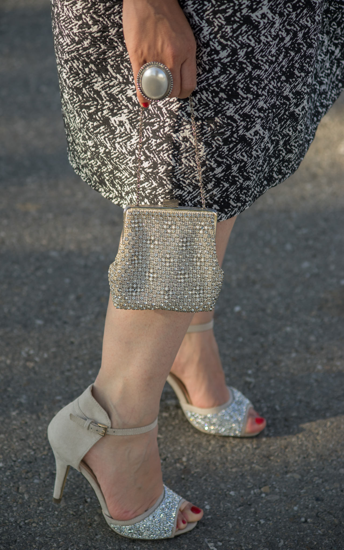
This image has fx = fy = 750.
At what distance from the camera does the surface at x=98, y=111 appear?
85.1 cm.
Compute the depth of the beaded clutch purse @ x=166, y=254 in camera coordinates.
83.4 cm.
Say whether the ankle strap @ x=110, y=431 is located less than 200 cm from the camera that shot this. Answer yes or no.
Yes.
Estimate the distance that separates the beaded clutch purse @ x=166, y=254 and the gold chain strap @ x=196, y=152.
11.7 cm.
Range to the beige suede heeled sandal @ x=76, y=446?
93.7 cm.
Where along the depth axis is the surface at x=67, y=55, counting from the camera?
84.6 cm.
What's the camera depth reading for the gold chain strap @ x=196, y=152?
82.1 cm.
How far off is the beige suede heeled sandal @ x=76, y=446 from the ankle strap @ x=110, y=431?
5.1 cm.
